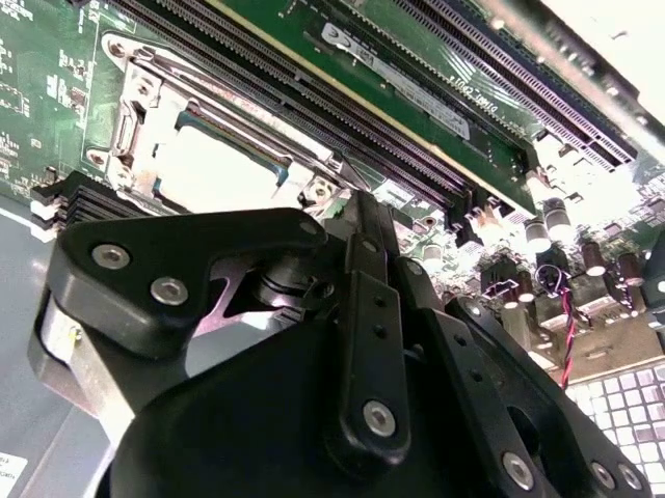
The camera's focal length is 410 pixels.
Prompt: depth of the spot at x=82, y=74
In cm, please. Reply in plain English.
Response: Around 14.3 centimetres.

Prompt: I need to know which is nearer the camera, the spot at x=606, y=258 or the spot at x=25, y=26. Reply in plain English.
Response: The spot at x=25, y=26.

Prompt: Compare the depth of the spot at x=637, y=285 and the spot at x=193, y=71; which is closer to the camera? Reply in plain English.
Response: Should be the spot at x=193, y=71.

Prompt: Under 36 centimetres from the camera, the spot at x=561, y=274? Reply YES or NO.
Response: YES

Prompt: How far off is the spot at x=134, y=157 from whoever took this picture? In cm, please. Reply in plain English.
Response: 16.0 centimetres, roughly.

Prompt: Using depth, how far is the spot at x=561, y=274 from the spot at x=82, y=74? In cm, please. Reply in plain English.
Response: Estimated: 18.9 centimetres.

